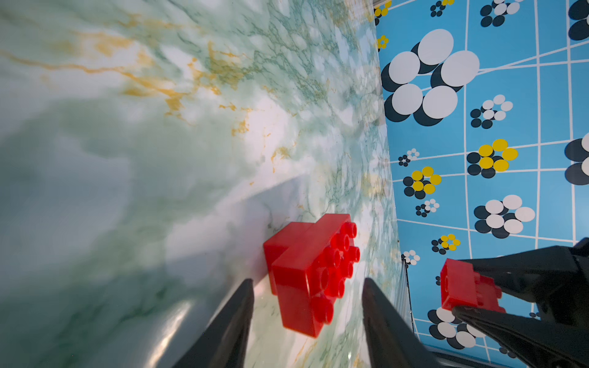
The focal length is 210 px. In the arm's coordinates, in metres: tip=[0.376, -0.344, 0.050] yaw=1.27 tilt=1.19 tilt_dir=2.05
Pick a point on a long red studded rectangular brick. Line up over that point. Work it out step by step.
Long red studded rectangular brick: at (305, 270)
Going straight down, the gripper lands at: (304, 288)
Gap right in the picture ~ -0.007 m
Gap up in the picture ~ 0.009 m
Picture right, in the arm's axes = (cos(yaw), sin(yaw)) = (cos(1.27), sin(1.27)) = (0.296, 0.955)
Picture up, in the arm's axes = (-sin(yaw), cos(yaw)) = (-0.955, 0.296)
Move = gap right * picture right + gap up * picture up = -0.007 * (0.296, 0.955) + 0.009 * (-0.955, 0.296) = (-0.011, -0.004) m
Goal = tip + move = (0.376, -0.344) + (-0.011, -0.004) = (0.365, -0.348) m
Length of the move = sqrt((-0.011)**2 + (-0.004)**2) = 0.012 m
Lined up before the move (within 0.02 m)? 0.012 < 0.02, so yes
